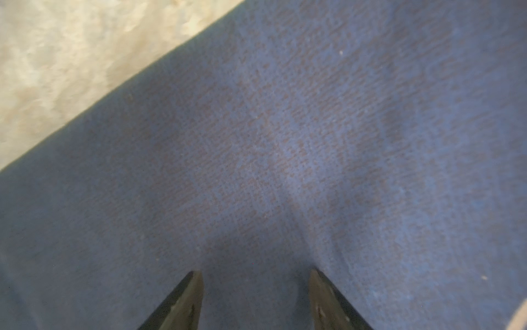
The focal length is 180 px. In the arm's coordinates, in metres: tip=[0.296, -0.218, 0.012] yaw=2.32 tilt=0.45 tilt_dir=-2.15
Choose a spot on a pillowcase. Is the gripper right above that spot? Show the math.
Pillowcase: at (285, 143)
Going straight down, the gripper lands at: (258, 273)
Gap right in the image ≈ 0.013 m
Gap up in the image ≈ 0.063 m
Image right, in the arm's axes = (cos(yaw), sin(yaw)) = (cos(2.32), sin(2.32)) = (-0.681, 0.732)
Image up, in the arm's axes = (-sin(yaw), cos(yaw)) = (-0.732, -0.681)
Move = gap right × image right + gap up × image up = 0.013 × (-0.681, 0.732) + 0.063 × (-0.732, -0.681) = (-0.055, -0.033) m
Target = tip + move = (0.296, -0.218) + (-0.055, -0.033) = (0.241, -0.251) m
Length of the move = √((-0.055)² + (-0.033)²) = 0.064 m
Lined up (within 0.02 m)? 0.064 ≥ 0.02, so no
